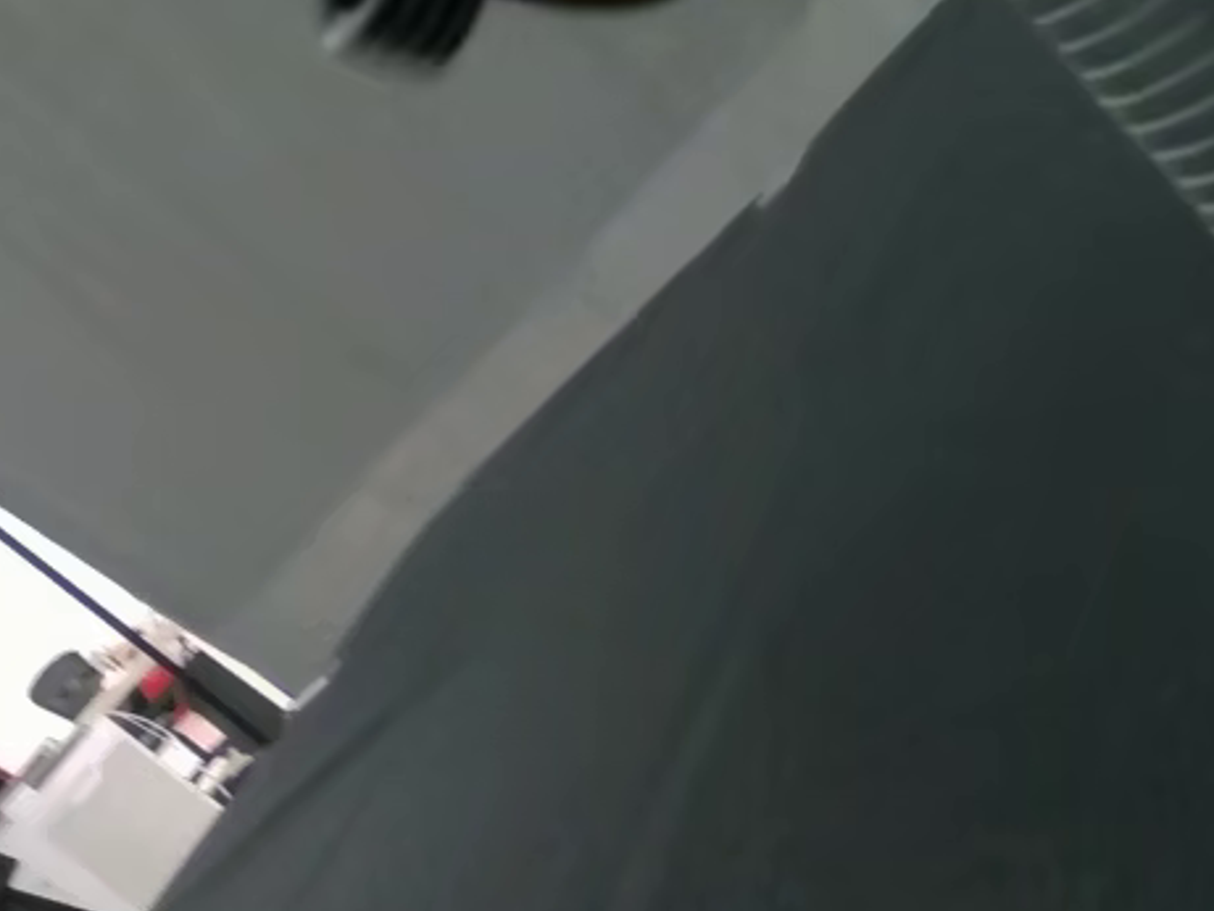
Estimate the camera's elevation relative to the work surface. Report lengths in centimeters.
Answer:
9.0
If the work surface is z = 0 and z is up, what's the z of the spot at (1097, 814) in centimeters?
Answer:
0.0
